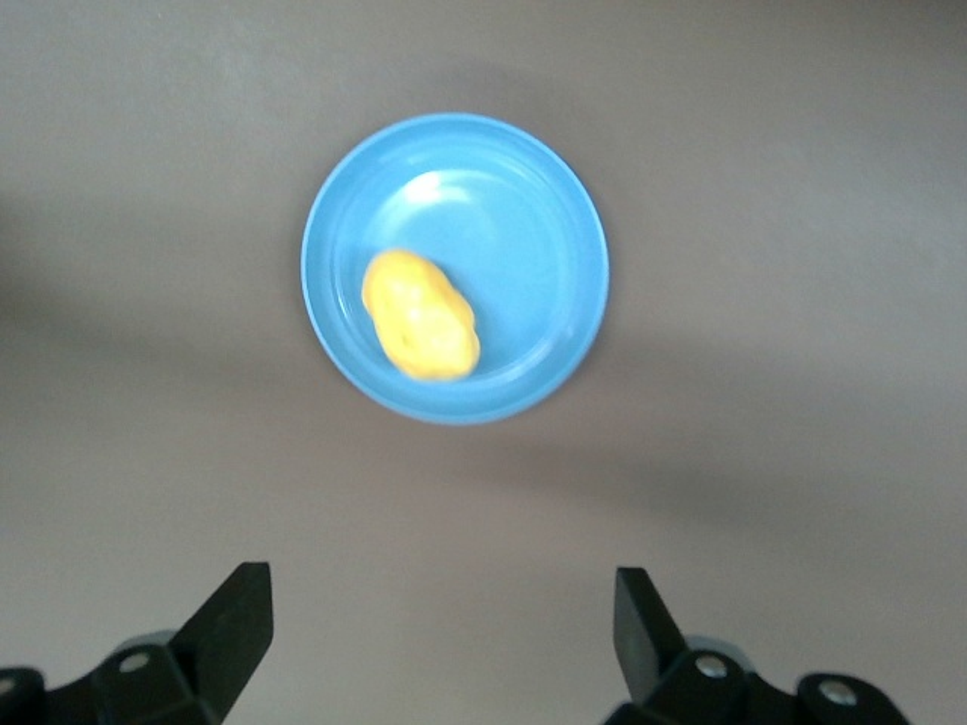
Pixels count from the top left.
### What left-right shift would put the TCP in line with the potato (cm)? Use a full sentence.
Lining my fingers up with the potato takes a sideways move of 2.8 centimetres left.

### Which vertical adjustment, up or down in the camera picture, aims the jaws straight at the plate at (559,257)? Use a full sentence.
For pointing at the plate, the required shift in the wrist image is up.

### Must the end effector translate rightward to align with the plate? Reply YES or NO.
YES

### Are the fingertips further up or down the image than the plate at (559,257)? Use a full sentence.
In the image, the fingertips appear further down.

